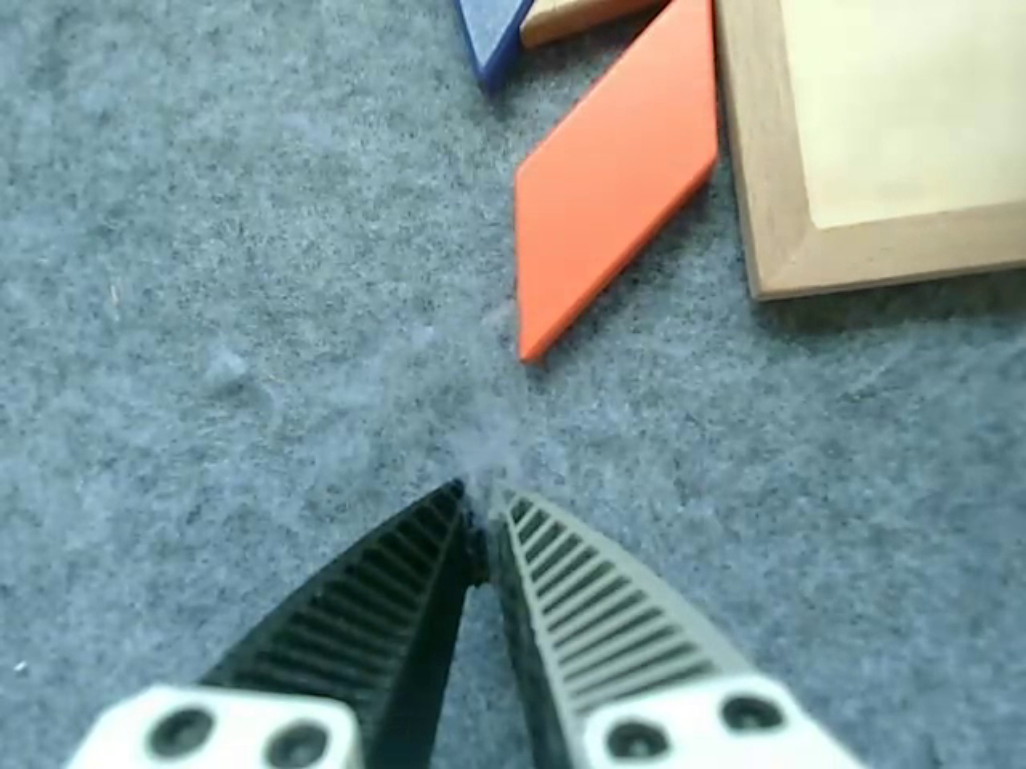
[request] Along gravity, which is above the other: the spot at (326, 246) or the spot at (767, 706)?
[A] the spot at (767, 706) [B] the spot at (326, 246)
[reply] A
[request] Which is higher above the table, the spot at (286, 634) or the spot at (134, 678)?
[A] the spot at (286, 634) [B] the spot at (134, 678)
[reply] A
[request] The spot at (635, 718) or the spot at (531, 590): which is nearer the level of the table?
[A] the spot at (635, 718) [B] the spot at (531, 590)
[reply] B
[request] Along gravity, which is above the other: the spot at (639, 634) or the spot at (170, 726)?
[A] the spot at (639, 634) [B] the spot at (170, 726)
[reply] B
